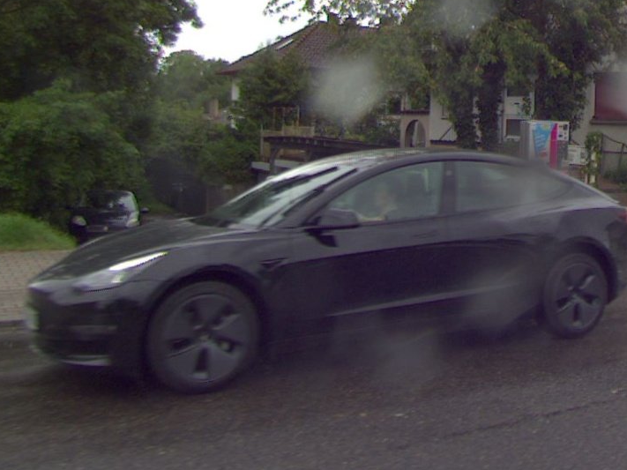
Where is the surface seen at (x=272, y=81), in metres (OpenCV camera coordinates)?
(-1.59, -6.01, 36.20)

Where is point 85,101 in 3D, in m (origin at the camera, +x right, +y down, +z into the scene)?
(-4.63, -2.73, 19.55)

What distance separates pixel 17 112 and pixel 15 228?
856cm

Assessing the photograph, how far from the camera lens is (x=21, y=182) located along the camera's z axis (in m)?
21.0

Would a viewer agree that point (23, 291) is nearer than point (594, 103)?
Yes

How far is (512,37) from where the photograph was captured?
53.4 ft

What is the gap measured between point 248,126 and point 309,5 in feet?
58.0

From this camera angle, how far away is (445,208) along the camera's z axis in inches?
254

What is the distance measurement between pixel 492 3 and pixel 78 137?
1017cm

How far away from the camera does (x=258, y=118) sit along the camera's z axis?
36.4 meters

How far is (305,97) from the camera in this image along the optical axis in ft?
121

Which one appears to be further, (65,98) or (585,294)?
(65,98)

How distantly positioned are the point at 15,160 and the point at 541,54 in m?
11.6

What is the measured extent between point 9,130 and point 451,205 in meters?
16.3

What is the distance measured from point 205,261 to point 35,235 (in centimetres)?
717

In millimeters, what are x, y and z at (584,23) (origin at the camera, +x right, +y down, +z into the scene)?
(5486, -4149, 16922)

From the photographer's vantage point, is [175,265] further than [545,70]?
No

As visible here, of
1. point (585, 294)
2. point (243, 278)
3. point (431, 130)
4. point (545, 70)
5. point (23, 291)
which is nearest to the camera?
point (243, 278)

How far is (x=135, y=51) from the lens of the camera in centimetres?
2350

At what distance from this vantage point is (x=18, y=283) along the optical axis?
30.4 feet

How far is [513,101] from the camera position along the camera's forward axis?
2682 centimetres

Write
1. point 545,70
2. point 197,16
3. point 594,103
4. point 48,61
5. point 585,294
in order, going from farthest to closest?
point 197,16
point 594,103
point 48,61
point 545,70
point 585,294

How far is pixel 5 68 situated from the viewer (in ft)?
74.4
